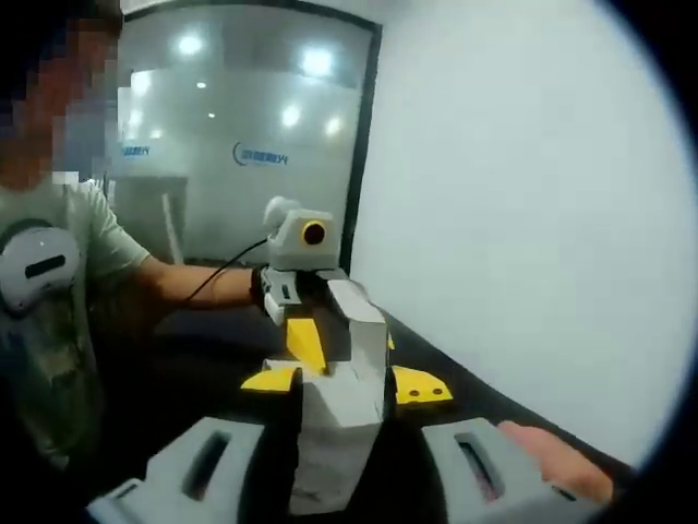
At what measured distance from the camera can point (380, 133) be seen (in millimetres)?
855

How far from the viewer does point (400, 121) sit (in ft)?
2.362

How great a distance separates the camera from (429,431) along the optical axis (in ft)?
0.184

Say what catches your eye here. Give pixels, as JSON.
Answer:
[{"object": "glass partition", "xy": [229, 164]}]

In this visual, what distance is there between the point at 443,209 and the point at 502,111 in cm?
30.9

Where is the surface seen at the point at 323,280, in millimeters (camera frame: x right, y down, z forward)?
(-26, 19, 238)

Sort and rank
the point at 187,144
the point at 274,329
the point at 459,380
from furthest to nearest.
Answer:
the point at 187,144, the point at 274,329, the point at 459,380

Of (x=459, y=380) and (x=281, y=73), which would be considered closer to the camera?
(x=459, y=380)

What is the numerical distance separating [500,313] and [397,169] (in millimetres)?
571

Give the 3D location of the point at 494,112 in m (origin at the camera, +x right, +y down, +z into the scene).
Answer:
(0.348, -0.355, 0.379)

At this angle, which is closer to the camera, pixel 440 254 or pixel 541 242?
pixel 541 242

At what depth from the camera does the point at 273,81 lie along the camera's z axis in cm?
74.7

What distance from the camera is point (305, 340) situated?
15.4cm

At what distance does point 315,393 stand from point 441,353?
50.6 cm

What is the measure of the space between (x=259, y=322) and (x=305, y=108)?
2.893 feet

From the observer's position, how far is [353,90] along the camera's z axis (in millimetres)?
892

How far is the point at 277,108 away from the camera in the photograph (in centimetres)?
79.5

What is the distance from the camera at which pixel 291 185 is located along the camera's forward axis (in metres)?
0.908
